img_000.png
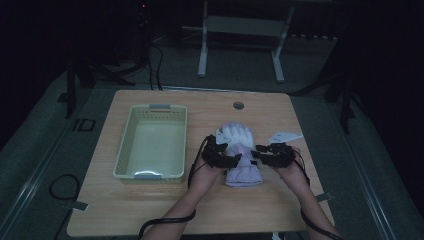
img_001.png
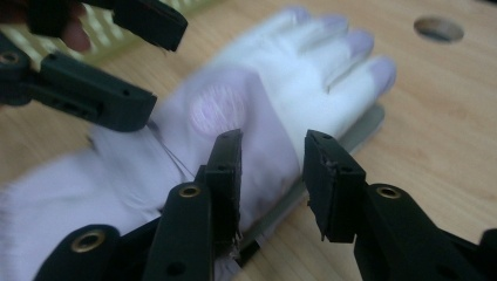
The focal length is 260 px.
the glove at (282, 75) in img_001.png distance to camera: 13.5 cm
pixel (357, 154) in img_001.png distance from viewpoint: 19.6 cm
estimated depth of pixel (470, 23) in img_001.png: 28.1 cm
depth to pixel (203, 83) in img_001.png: 12.8 cm
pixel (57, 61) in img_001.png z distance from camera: 8.2 cm
